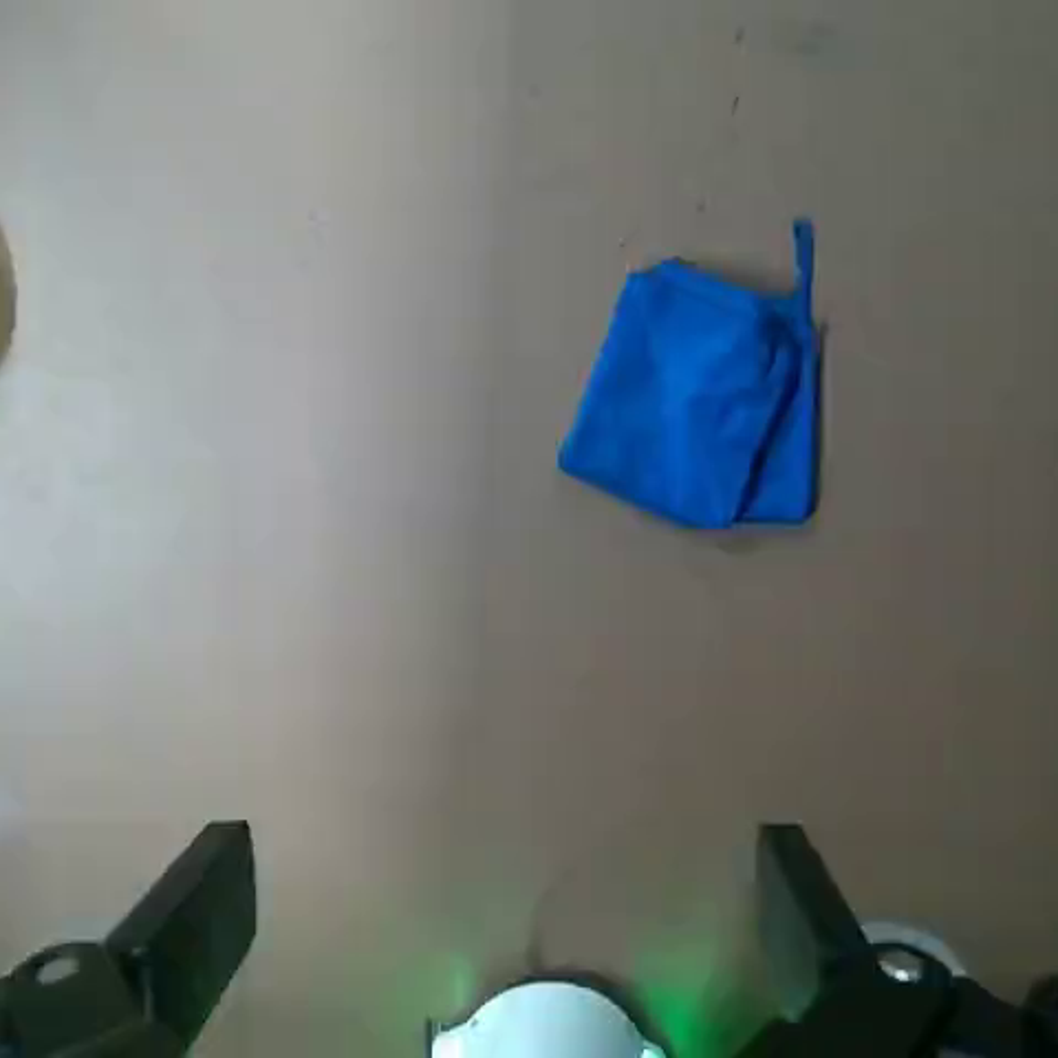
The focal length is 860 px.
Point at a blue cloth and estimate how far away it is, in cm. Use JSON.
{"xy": [695, 428], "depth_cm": 53.4}
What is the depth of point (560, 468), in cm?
55.1
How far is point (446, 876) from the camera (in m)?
0.64
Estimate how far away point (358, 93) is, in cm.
50.2
